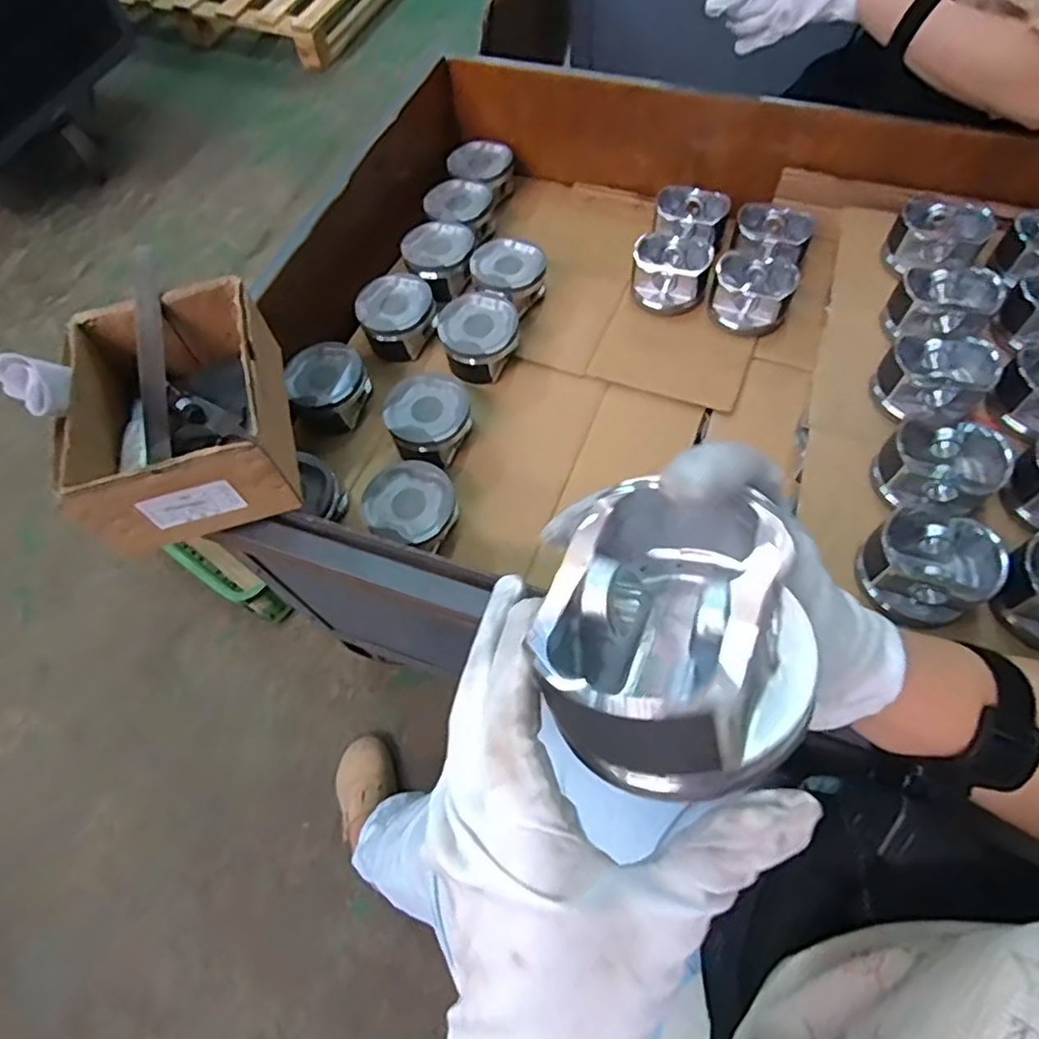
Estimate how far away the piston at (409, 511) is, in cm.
65.4
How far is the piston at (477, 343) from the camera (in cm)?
74.7
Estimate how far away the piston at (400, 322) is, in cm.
77.2
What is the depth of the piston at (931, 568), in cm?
53.8
